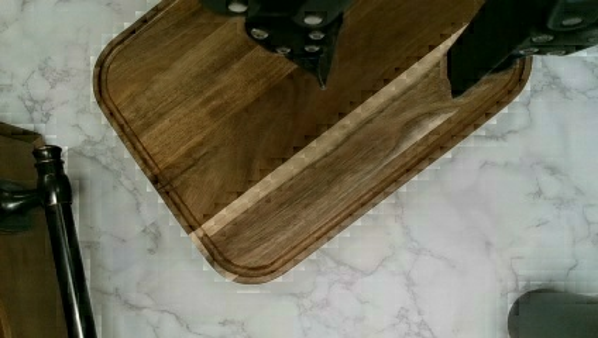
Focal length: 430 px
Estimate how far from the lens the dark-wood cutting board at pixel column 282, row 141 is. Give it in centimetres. 43.8
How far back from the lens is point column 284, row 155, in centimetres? 43.7
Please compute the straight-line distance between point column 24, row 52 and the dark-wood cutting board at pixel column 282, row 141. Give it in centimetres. 31.8
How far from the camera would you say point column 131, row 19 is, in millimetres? 480
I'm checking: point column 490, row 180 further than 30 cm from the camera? yes
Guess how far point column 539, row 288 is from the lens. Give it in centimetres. 41.5
